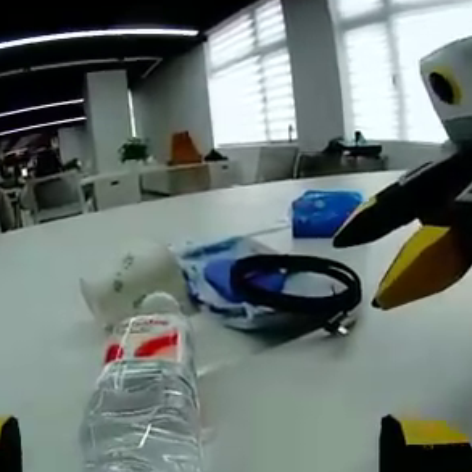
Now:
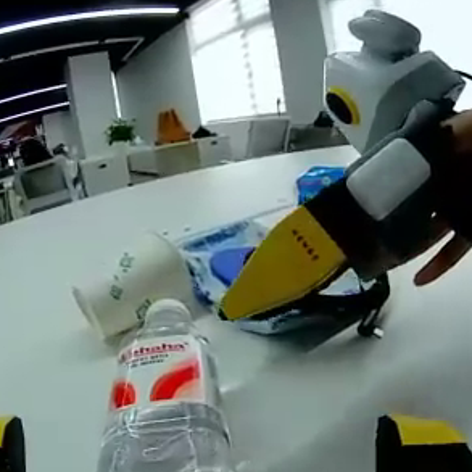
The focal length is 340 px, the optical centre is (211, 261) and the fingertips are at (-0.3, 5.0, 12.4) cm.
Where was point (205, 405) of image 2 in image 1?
[179, 365]
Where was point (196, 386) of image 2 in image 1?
[173, 351]
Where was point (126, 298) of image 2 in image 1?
[126, 292]
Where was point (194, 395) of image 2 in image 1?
[170, 356]
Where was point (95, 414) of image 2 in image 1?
[89, 386]
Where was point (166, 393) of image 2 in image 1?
[147, 353]
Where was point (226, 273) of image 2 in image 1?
[217, 279]
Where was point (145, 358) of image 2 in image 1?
[134, 329]
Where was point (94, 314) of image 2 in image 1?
[96, 305]
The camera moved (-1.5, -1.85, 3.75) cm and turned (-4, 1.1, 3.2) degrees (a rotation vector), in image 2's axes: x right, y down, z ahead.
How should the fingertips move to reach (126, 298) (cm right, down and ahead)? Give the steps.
In image 1: (126, 292)
Lens distortion: small
With the camera's turn undone = (126, 292) rotated by (4, -1.1, -3.2) degrees = (121, 273)
Shift in y = 273 - 298 = -25 px
Pixels from centre = 273 - 261 = 12 px
Depth = (focal length · move down - pixels from centre · move ahead) / shift = (340 · (-1.85) - 12 · 3.75) / (-25) = (-629 - 45) / (-25) = -674 / (-25) = 27.0 cm
Right of the camera ≈ -6.9 cm
Down from the camera ≈ 3.0 cm
Offset = (right, down, depth) - fingertips = (-6.9, 3.0, 27.0) - (-0.3, 5.0, 12.4) = (-6.6, -2.0, 14.6) cm
Between the fingers? no
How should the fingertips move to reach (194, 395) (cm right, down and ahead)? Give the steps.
In image 1: (170, 356)
Lens distortion: small
With the camera's turn undone = (170, 356) rotated by (4, -1.1, -3.2) degrees = (169, 333)
Shift in y = 333 - 395 = -62 px
Pixels from centre = 333 - 261 = 72 px
Depth = (focal length · move down - pixels from centre · move ahead) / shift = (340 · (-1.85) - 72 · 3.75) / (-62) = (-629 - 270) / (-62) = -899 / (-62) = 14.5 cm
Right of the camera ≈ -0.8 cm
Down from the camera ≈ 6.0 cm
Offset = (right, down, depth) - fingertips = (-0.8, 6.0, 14.5) - (-0.3, 5.0, 12.4) = (-0.5, 1.0, 2.1) cm
Between the fingers? no
